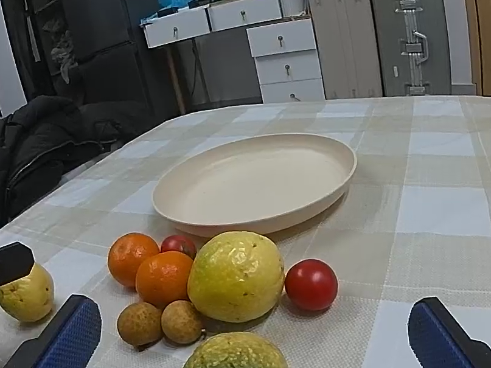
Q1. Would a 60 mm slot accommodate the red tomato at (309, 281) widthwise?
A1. Yes.

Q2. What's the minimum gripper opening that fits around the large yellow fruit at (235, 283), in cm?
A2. 5 cm.

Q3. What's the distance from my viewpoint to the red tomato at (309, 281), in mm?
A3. 204 mm.

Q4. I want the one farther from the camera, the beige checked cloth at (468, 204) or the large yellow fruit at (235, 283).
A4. The beige checked cloth.

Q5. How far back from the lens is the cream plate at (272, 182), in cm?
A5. 38 cm.

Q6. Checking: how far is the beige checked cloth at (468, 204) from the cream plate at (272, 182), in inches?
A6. 8 in.

